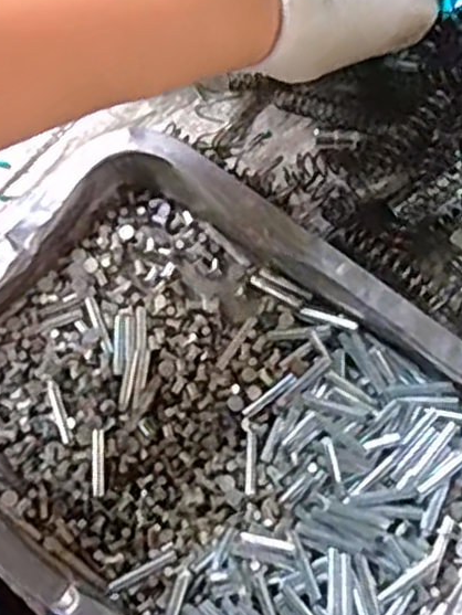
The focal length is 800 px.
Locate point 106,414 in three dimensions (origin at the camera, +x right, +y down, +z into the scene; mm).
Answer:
(-53, 46, 351)

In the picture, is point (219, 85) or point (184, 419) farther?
point (219, 85)

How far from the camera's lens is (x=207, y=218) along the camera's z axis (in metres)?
0.375

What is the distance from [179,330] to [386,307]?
0.094 metres

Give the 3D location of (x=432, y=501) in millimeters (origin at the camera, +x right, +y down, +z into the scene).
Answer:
(84, 80, 332)

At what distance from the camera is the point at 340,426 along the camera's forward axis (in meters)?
0.341

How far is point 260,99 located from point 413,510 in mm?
217

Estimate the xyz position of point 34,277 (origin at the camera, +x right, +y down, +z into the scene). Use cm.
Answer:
(-8.9, -1.4, 36.8)

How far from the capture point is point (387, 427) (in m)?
0.341

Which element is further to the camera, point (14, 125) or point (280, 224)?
point (280, 224)

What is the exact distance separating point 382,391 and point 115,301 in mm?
127

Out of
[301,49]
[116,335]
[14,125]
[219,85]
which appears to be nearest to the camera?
[14,125]

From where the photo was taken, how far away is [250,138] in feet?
1.352

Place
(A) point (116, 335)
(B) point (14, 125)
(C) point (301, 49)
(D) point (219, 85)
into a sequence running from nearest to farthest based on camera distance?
(B) point (14, 125) < (C) point (301, 49) < (A) point (116, 335) < (D) point (219, 85)

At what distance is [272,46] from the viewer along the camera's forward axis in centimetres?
31.2

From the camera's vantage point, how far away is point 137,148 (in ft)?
1.188

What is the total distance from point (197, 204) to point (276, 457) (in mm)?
123

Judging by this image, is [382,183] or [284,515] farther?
[382,183]

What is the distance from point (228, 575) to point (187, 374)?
0.283ft

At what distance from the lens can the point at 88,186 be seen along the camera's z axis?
0.365m

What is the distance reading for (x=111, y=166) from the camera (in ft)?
1.194

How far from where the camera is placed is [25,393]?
0.355 meters

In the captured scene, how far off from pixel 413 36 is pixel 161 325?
6.78 inches
